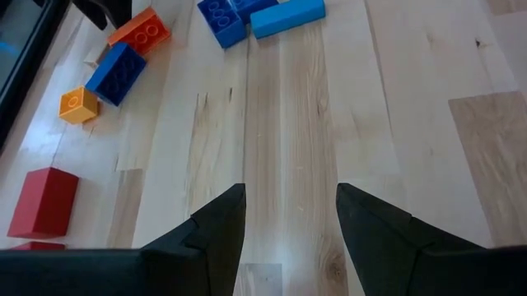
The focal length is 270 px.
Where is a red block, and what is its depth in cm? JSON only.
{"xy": [43, 210], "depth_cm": 23.5}
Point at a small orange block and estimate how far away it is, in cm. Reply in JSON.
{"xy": [143, 32], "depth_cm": 31.2}
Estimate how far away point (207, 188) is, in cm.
22.8
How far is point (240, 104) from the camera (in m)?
0.255
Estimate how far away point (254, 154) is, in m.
0.228
